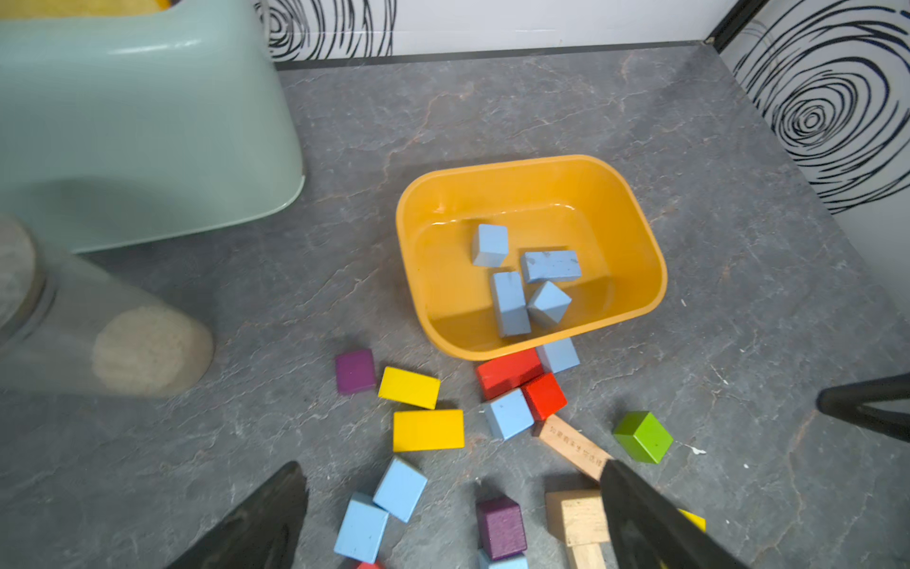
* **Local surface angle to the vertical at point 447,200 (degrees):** 7 deg
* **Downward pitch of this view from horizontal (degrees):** 66 deg
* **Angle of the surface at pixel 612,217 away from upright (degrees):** 8 deg
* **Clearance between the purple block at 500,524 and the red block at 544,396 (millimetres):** 62 mm
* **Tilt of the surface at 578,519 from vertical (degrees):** 89 deg
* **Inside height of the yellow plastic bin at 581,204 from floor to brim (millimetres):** 62 mm
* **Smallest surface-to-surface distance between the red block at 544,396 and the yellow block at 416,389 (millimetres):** 74 mm
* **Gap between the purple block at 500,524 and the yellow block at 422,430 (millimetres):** 43 mm
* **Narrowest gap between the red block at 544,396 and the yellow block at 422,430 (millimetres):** 56 mm
